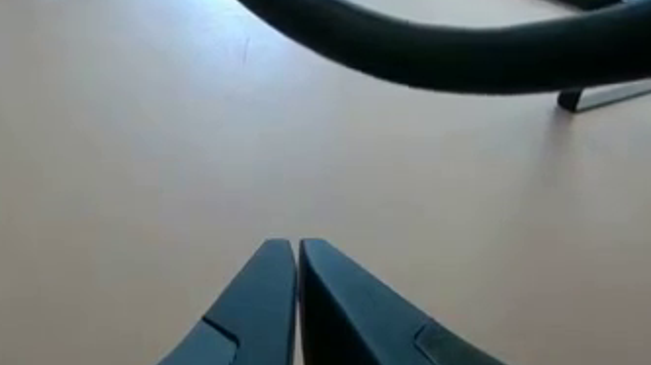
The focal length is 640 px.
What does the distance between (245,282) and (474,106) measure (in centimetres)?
27.2

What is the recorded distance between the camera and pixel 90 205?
0.209 meters

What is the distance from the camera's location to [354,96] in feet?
1.058

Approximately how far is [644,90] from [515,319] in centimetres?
25.0

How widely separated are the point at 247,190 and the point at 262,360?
0.172m

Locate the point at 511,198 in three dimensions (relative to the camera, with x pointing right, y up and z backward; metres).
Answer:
(0.074, -0.006, -0.267)

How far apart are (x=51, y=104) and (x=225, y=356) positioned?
229 mm

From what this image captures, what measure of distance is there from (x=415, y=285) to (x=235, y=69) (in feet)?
0.548

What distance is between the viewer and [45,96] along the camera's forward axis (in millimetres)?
267

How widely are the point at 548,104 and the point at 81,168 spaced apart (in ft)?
0.814

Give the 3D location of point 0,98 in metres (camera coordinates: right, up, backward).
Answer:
(-0.140, 0.036, -0.258)

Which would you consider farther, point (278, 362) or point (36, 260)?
point (36, 260)

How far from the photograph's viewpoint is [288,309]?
0.079 meters

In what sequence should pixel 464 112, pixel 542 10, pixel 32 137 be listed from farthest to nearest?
pixel 542 10 > pixel 464 112 > pixel 32 137

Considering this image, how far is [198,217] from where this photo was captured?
216 mm

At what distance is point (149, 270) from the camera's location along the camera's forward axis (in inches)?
7.47

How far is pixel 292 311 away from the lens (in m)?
0.078

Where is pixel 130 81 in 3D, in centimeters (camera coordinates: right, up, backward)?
(-9.4, 4.9, -29.4)

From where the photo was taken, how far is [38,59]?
295 mm

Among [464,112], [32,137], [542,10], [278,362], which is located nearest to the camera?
[278,362]

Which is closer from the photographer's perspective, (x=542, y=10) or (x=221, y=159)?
(x=221, y=159)

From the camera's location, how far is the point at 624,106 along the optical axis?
0.375 metres
